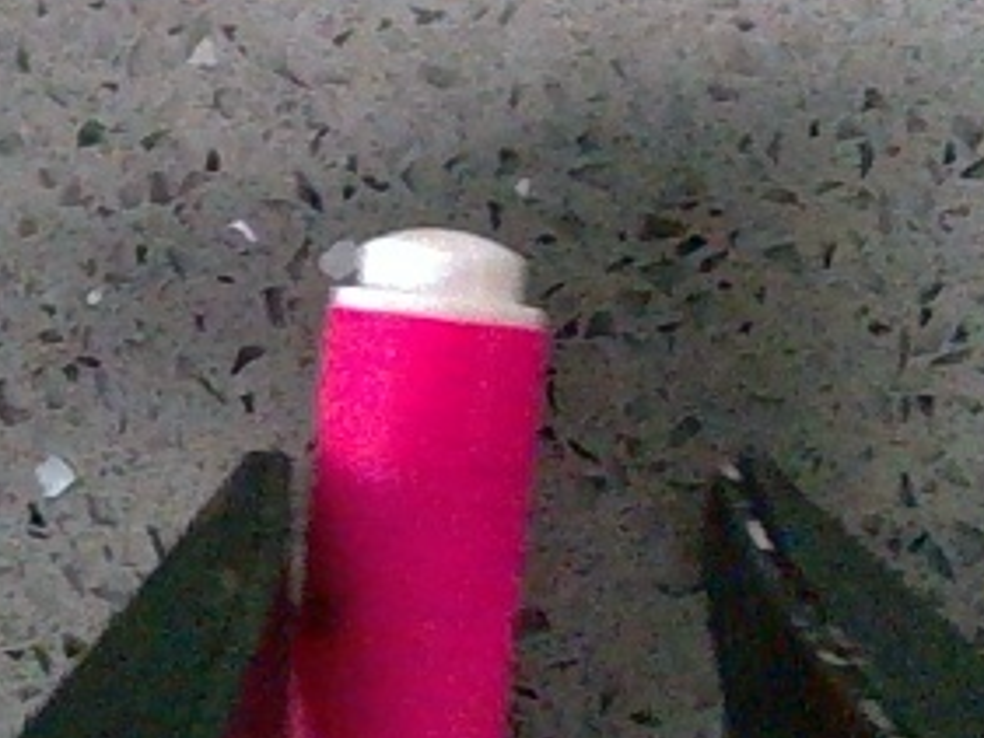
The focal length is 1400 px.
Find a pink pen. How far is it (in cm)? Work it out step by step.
Position in the image: (432, 379)
Edges: (298, 614), (510, 637)
Size in the image = √((510 − 298)² + (637 − 614)²) = 213 px
True size ≈ 1.4 cm
Depth = focal length × true size ÷ size in the image = 1400 × 1.4 ÷ 213 = 9.2 cm
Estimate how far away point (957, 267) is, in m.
0.101
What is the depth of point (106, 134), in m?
0.110
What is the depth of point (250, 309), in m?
0.107
